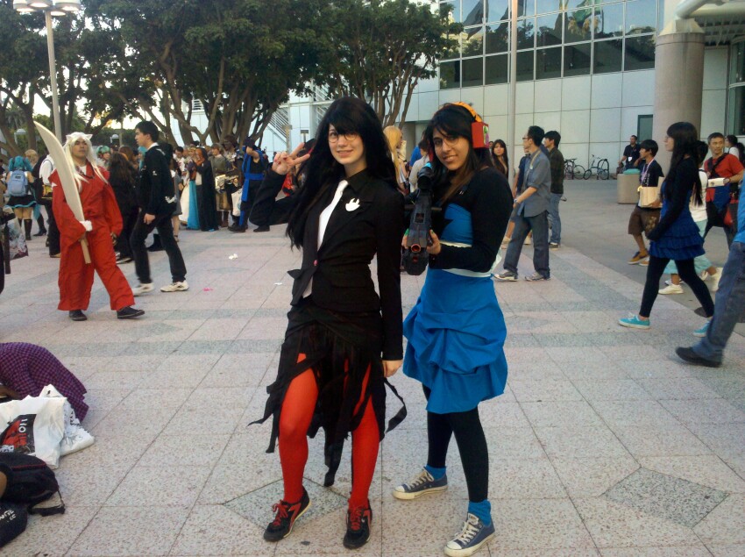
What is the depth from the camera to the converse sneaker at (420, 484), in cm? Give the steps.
Opposite edges: (392, 493), (447, 477)
Real span across the line of sight: about 24.5 cm
Span in the image = sqrt((447 - 392)^2 + (493 - 477)^2) = 57 px
Focal length: about 640 px
Depth = focal length * real span / span in the image = 640 * 24.5 / 57 = 275.1 cm
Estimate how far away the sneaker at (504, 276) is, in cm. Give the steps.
Opposite edges: (494, 275), (517, 276)
Real span across the line of sight: about 27.1 cm
Span in the image = sqrt((517 - 494)^2 + (276 - 275)^2) = 23 px
Depth = focal length * real span / span in the image = 640 * 27.1 / 23 = 754.1 cm
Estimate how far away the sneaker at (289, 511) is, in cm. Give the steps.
Opposite edges: (304, 487), (265, 540)
Real span across the line of sight: about 26.4 cm
Span in the image = sqrt((304 - 265)^2 + (540 - 487)^2) = 66 px
Depth = focal length * real span / span in the image = 640 * 26.4 / 66 = 256.0 cm
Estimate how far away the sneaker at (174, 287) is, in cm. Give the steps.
Opposite edges: (160, 289), (188, 285)
Real span across the line of sight: about 32.3 cm
Span in the image = sqrt((188 - 160)^2 + (289 - 285)^2) = 28 px
Depth = focal length * real span / span in the image = 640 * 32.3 / 28 = 738.3 cm
